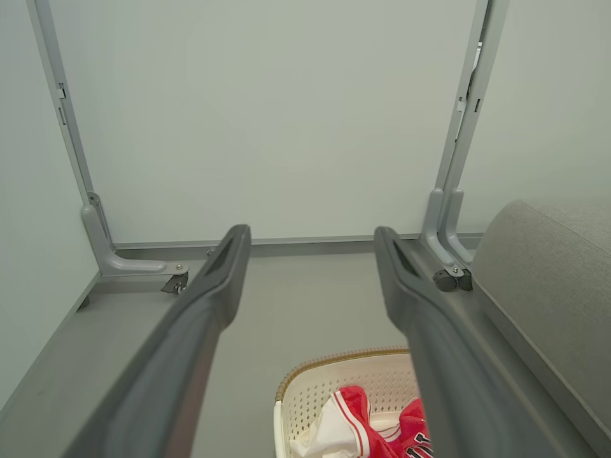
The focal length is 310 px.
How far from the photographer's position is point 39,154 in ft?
1.771

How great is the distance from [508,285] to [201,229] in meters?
0.762

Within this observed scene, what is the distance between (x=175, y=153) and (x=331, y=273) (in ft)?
1.767

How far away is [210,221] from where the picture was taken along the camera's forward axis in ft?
2.875

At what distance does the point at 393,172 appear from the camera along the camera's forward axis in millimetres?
884

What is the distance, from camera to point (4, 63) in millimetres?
451

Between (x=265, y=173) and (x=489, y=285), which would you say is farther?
(x=265, y=173)

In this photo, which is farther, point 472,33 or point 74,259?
point 472,33

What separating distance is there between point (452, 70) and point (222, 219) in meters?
0.720

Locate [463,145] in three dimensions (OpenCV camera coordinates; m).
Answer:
(0.446, -0.236, 0.874)

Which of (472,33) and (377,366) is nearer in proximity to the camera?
(377,366)

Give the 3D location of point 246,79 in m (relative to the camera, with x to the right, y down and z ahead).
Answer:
(-0.137, -0.351, 0.713)

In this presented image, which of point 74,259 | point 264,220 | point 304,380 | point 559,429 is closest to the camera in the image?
point 304,380

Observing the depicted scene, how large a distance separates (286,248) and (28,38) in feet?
2.569

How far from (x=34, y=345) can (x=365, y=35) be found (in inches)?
36.06

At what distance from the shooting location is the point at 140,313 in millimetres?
754

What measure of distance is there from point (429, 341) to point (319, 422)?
51.1 cm

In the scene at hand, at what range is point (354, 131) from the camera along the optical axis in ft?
2.663

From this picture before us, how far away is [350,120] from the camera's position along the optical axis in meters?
0.796

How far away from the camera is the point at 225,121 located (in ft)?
2.469

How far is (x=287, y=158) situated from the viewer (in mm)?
821

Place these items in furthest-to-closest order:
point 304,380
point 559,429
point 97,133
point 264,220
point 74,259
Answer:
point 264,220
point 97,133
point 74,259
point 559,429
point 304,380

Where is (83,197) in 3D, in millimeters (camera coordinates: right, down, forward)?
(-497, -71, 681)
